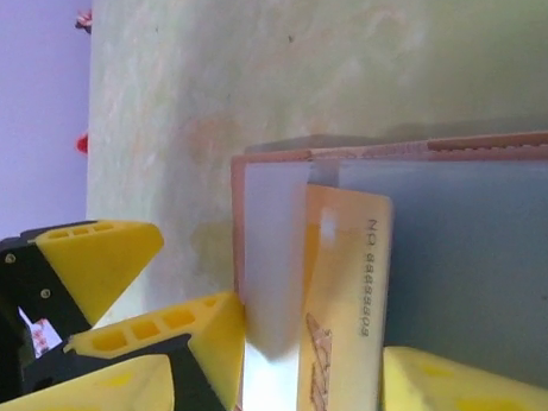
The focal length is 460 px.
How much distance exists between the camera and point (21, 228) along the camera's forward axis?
61.8cm

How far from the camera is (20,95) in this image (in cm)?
61.0

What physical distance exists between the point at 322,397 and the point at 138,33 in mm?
323

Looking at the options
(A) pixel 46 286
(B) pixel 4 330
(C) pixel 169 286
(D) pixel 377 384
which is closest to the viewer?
(D) pixel 377 384

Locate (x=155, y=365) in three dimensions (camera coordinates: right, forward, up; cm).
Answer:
(-2.2, 8.5, -2.9)

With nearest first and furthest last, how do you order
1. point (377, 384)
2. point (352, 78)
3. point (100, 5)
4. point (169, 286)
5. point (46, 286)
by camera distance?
point (377, 384)
point (352, 78)
point (46, 286)
point (169, 286)
point (100, 5)

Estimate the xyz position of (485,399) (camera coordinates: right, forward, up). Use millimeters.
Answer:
(33, 72, -30)

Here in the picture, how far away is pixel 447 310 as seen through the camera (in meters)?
0.101

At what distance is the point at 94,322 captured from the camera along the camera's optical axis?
0.251 metres

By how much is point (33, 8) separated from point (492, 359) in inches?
27.71

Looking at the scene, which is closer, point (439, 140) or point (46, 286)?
point (439, 140)

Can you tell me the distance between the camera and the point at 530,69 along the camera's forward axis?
0.087 m

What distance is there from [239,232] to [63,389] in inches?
4.52

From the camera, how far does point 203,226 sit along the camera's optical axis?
0.758 feet

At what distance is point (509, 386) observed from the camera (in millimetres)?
74

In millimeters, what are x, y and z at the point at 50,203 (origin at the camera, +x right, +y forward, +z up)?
(-310, 634, 3)

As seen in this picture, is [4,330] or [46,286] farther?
[46,286]

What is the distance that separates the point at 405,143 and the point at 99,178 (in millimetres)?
444

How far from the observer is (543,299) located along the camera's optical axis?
0.084m

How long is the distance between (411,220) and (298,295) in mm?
45

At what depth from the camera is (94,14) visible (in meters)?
0.552

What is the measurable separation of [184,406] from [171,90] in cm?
19.0

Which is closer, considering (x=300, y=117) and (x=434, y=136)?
(x=434, y=136)
